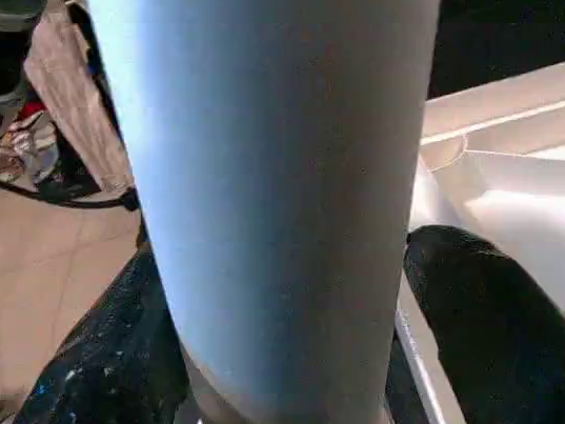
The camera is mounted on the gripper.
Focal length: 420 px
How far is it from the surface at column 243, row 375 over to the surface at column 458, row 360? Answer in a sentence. It's about 3.8 cm.
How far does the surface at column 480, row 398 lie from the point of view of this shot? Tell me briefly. Around 6.7 cm.
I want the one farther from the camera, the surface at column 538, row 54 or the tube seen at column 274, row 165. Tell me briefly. The surface at column 538, row 54, I'd say.
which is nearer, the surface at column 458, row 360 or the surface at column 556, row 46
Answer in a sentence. The surface at column 458, row 360 is in front.
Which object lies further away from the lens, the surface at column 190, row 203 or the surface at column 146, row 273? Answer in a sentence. That would be the surface at column 146, row 273.
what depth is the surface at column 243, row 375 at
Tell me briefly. Estimated at 6.3 cm.
